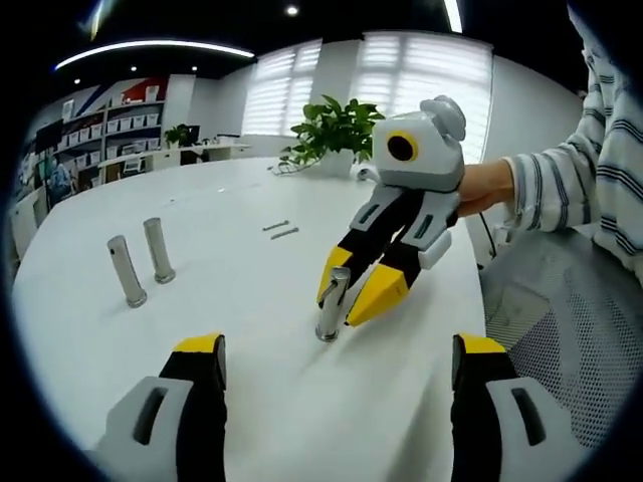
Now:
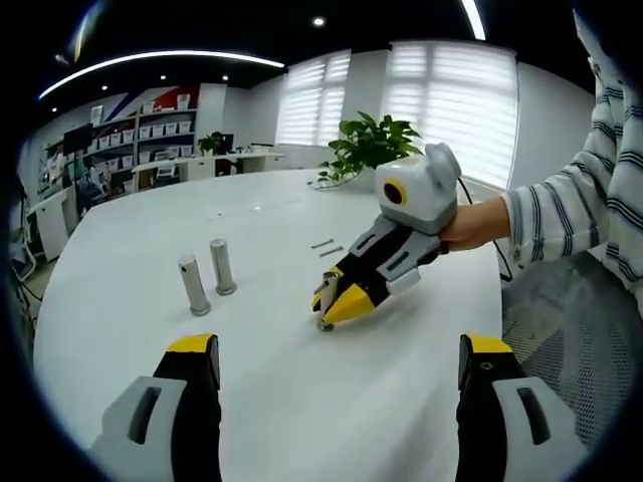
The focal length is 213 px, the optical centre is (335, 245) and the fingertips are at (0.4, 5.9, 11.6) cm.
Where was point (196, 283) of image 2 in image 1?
[128, 269]
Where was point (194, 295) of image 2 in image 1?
[127, 284]
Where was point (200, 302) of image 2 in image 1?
[134, 292]
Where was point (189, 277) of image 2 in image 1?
[120, 262]
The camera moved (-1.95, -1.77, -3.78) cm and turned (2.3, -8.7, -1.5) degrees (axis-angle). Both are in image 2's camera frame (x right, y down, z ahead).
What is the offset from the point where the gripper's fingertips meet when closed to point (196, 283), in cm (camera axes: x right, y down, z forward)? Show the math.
In image 1: (128, 269)
Lens distortion: too large to triangulate
Depth ≈ 17.6 cm
Right of the camera ≈ -13.9 cm
Down from the camera ≈ 3.8 cm
From the fingertips = (right, down, depth) - fingertips = (-13.9, 3.8, 17.6) - (0.4, 5.9, 11.6) = (-14.3, -2.1, 6.0) cm
Between the fingers? no
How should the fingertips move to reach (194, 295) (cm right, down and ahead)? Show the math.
In image 1: (127, 284)
Lens distortion: too large to triangulate
Depth ≈ 17.8 cm
Right of the camera ≈ -14.4 cm
Down from the camera ≈ 5.2 cm
From the fingertips = (right, down, depth) - fingertips = (-14.4, 5.2, 17.8) - (0.4, 5.9, 11.6) = (-14.8, -0.7, 6.2) cm
Between the fingers? no
